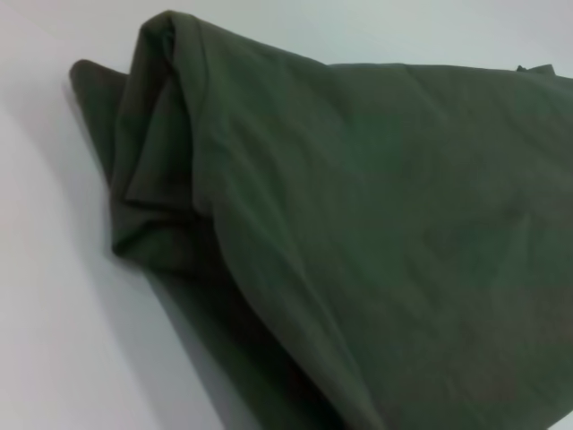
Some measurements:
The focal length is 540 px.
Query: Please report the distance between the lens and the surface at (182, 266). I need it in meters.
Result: 0.248 meters, roughly.
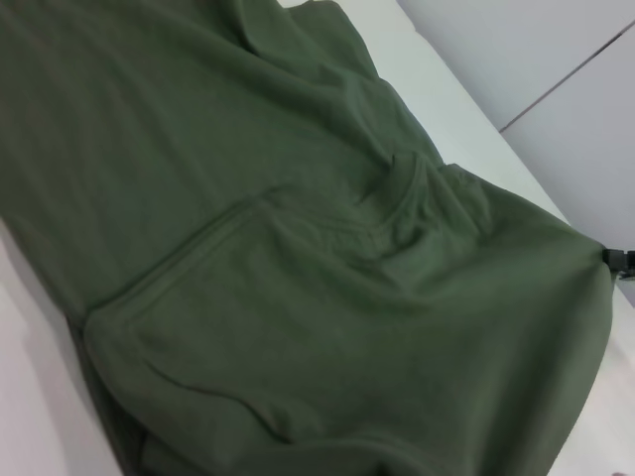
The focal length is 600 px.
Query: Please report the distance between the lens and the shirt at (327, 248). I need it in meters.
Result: 0.378 meters, roughly.
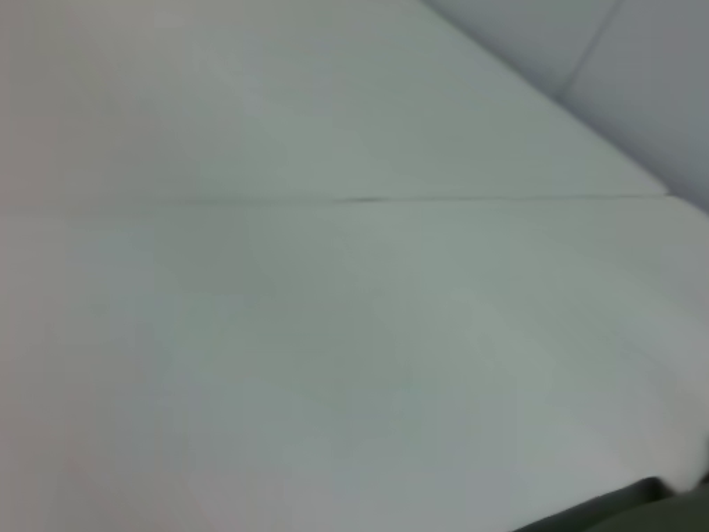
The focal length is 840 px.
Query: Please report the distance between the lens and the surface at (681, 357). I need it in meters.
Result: 0.572 meters, roughly.
